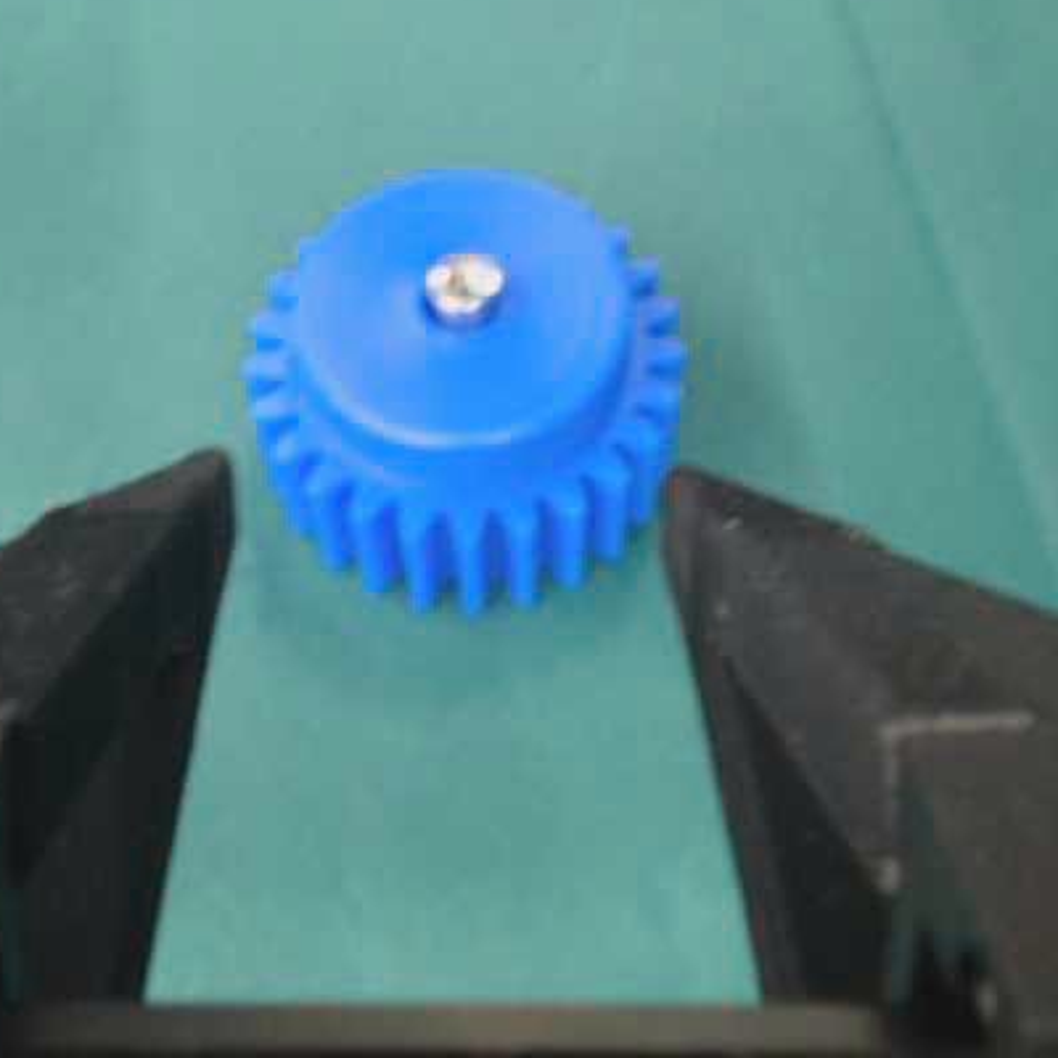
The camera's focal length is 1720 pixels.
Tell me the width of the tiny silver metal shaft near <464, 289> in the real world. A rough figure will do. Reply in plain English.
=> It's about 13 mm across.
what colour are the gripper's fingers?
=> black
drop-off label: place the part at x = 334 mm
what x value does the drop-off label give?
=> the label gives x as 334 mm.
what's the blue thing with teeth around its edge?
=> a gear
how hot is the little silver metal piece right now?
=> i can't tell its temperature from a photo.
